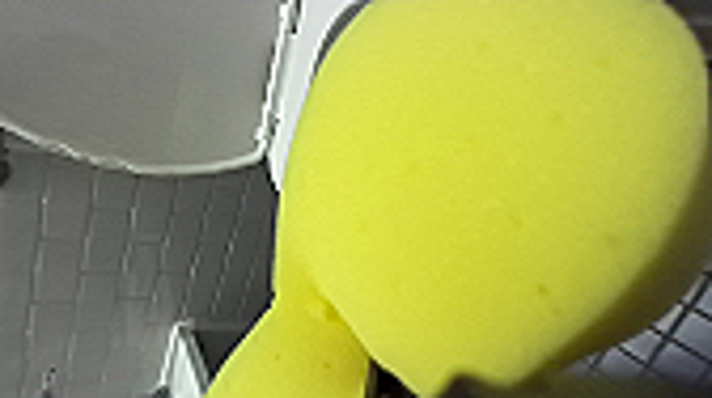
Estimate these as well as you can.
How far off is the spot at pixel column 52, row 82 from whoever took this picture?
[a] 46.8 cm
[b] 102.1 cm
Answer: [a] 46.8 cm
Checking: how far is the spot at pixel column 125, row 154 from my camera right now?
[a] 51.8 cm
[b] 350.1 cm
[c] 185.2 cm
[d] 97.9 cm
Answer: [a] 51.8 cm
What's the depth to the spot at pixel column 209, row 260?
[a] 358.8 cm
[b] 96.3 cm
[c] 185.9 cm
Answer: [b] 96.3 cm
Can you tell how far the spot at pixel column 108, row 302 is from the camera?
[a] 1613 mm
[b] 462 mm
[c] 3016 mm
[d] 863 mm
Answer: [d] 863 mm
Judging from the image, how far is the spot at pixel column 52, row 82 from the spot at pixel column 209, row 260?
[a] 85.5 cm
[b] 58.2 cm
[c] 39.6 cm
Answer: [b] 58.2 cm
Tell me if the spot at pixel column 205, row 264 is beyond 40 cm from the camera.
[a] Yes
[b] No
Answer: [a] Yes
